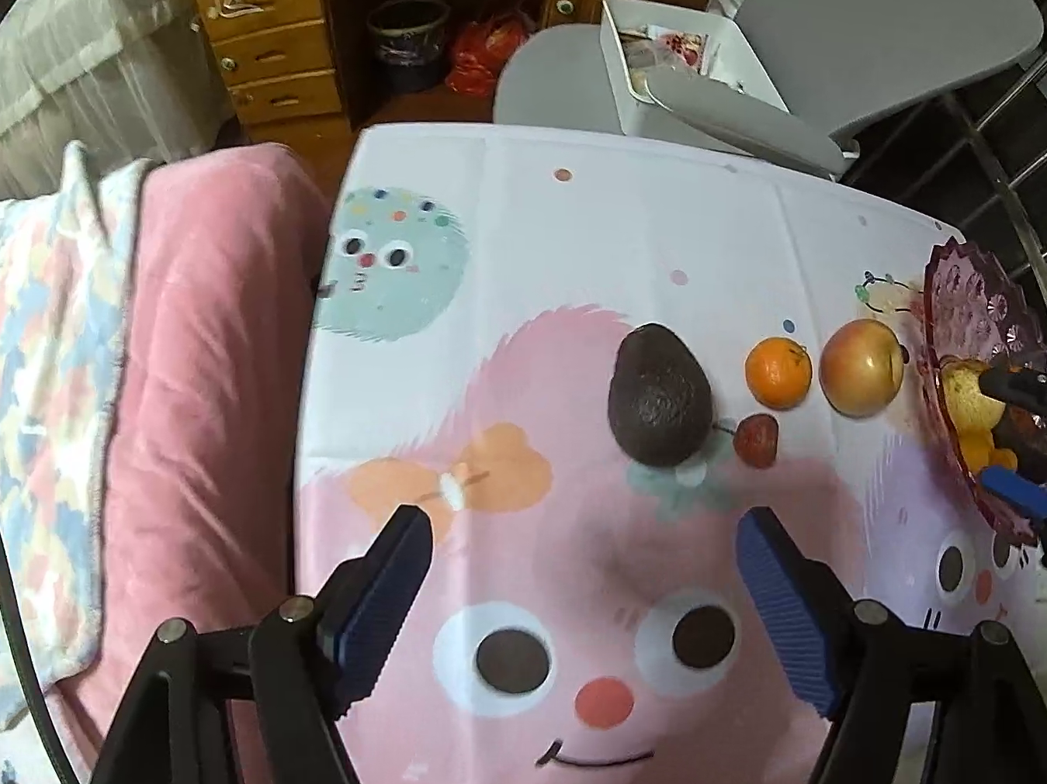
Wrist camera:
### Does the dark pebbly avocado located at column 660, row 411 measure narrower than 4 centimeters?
No

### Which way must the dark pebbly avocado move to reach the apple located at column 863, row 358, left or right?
Right

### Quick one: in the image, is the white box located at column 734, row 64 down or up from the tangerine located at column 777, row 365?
Up

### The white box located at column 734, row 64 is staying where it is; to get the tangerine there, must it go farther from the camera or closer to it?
Farther

